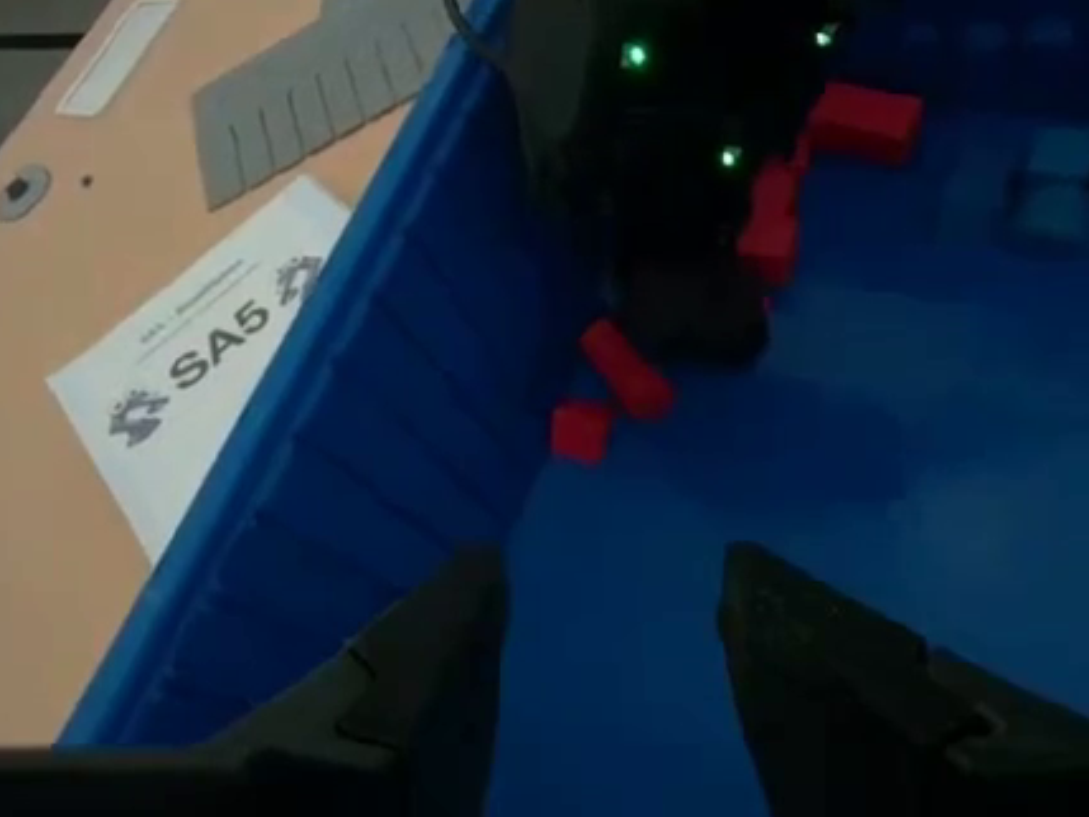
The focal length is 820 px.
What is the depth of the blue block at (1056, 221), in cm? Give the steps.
Actual size ≈ 3.6 cm
Edge pixels: (1056, 183), (1056, 252)
Apparent size = 252 − 183 = 69 px
Depth = focal length × actual size ÷ apparent size = 820 × 3.6 ÷ 69 = 42.8 cm
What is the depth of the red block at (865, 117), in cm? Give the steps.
Actual size ≈ 3.7 cm
Edge pixels: (858, 155), (871, 91)
Apparent size = √((871 − 858)² + (155 − 91)²) = 65 px
Depth = focal length × actual size ÷ apparent size = 820 × 3.7 ÷ 65 = 46.7 cm
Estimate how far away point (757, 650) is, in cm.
9.3
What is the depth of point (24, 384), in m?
0.718
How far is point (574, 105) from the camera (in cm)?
29.4
